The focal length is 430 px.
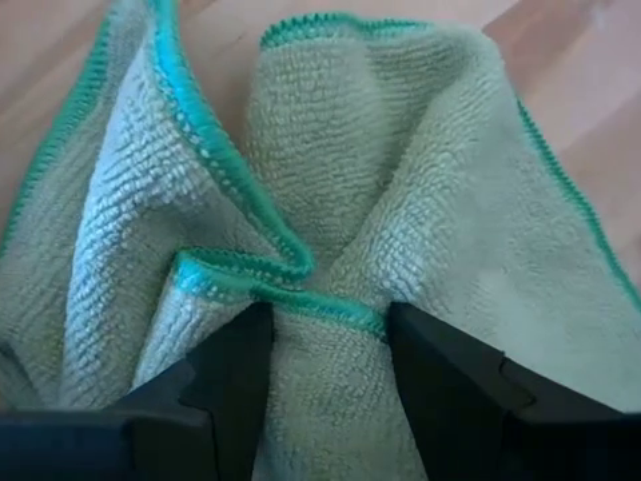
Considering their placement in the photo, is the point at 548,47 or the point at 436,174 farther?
the point at 548,47

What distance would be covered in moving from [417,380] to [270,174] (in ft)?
0.186

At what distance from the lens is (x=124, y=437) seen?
1.33 inches

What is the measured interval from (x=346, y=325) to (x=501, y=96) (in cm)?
7.3

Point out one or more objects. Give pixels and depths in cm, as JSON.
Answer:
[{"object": "green towel", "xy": [321, 350], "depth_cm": 10.0}]

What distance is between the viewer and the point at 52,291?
3.75 inches

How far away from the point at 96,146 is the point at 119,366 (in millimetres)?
50

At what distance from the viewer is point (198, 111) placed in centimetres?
8.5

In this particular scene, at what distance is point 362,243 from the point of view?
0.108m

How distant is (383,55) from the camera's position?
0.111 m

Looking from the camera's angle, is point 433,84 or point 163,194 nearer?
point 163,194

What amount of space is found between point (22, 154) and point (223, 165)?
0.060 m

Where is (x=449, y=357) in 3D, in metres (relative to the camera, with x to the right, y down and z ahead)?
(0.022, 0.020, 0.076)

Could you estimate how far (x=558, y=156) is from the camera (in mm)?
163

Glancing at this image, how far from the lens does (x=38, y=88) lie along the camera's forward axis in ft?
0.342

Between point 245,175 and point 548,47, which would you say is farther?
point 548,47

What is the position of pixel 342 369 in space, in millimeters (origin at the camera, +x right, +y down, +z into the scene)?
(5, 30, 101)

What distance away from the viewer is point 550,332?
0.476 ft
